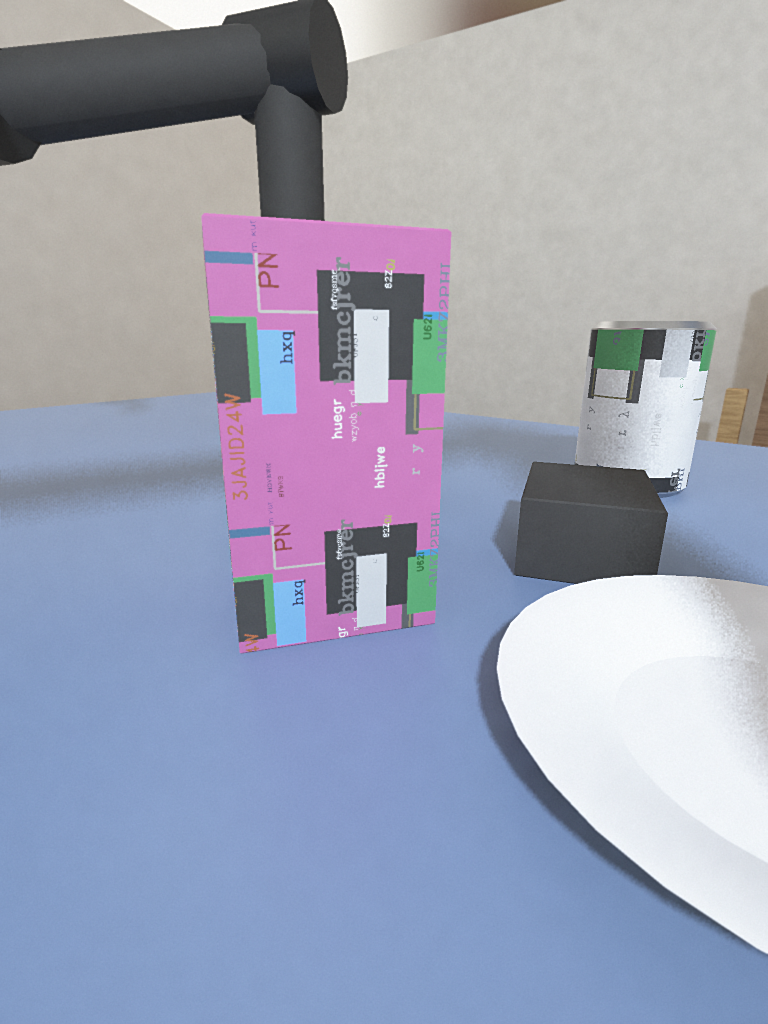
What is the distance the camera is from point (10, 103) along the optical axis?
420 millimetres

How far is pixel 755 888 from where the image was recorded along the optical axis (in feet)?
0.304

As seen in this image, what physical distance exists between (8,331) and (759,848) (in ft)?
11.519

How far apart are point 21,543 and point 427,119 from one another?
4.168 meters

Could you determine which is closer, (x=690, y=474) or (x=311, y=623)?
(x=311, y=623)

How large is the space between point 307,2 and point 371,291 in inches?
18.62

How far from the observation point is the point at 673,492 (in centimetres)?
35.4

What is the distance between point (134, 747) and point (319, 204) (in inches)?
20.82

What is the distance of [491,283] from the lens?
359.0 centimetres

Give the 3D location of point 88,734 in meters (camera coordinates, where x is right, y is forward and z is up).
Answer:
(-0.079, 0.144, -0.059)

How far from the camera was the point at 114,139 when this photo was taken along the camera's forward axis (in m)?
3.097

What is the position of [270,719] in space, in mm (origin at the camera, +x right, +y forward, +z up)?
(-31, 150, -58)

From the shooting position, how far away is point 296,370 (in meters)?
0.158

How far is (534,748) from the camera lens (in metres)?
0.116

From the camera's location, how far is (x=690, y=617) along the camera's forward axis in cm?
18.4

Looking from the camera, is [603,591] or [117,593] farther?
[117,593]

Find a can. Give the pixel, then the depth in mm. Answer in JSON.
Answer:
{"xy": [645, 398], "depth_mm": 334}

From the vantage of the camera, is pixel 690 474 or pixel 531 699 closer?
pixel 531 699
